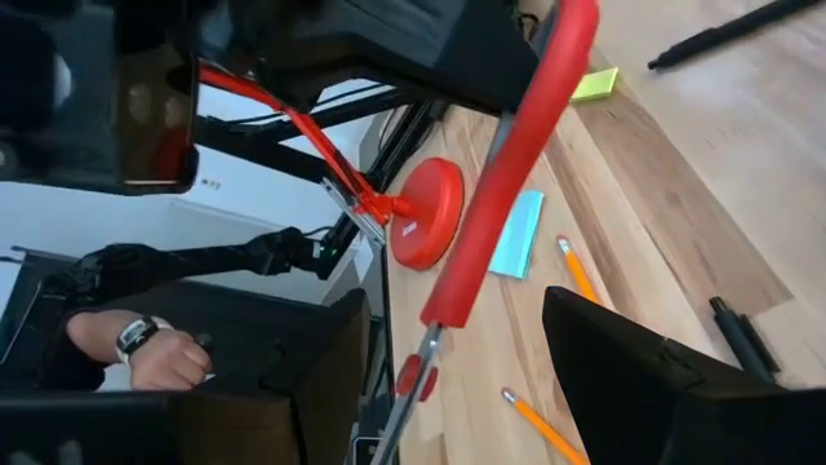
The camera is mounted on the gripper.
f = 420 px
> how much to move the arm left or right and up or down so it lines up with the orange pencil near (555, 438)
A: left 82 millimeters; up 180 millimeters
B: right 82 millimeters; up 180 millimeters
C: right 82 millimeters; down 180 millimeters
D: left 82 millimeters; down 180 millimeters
C: right 82 millimeters; down 180 millimeters
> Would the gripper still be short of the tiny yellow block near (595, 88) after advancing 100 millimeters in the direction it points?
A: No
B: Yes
B: Yes
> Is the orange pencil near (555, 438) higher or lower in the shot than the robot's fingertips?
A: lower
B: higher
A: lower
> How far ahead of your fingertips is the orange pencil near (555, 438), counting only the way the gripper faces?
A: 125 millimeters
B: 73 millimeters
A: 125 millimeters
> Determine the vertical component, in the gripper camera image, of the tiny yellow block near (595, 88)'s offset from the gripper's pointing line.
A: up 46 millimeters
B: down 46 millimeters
A: up 46 millimeters
